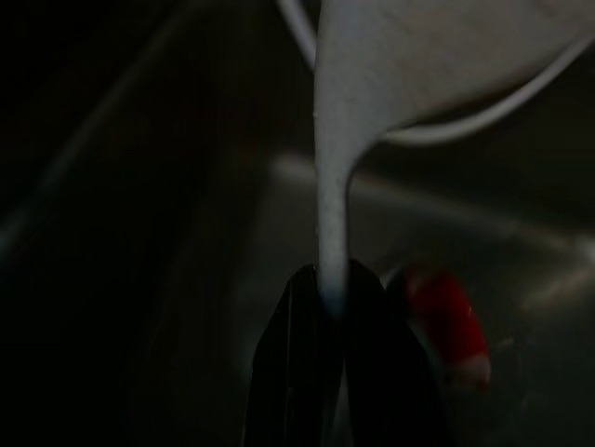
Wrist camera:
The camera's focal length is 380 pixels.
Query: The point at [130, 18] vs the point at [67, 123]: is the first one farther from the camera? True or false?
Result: True.
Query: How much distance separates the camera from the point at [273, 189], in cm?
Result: 40.4 centimetres.
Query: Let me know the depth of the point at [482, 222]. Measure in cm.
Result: 42.7 centimetres.
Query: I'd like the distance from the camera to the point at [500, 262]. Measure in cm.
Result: 42.3 centimetres.
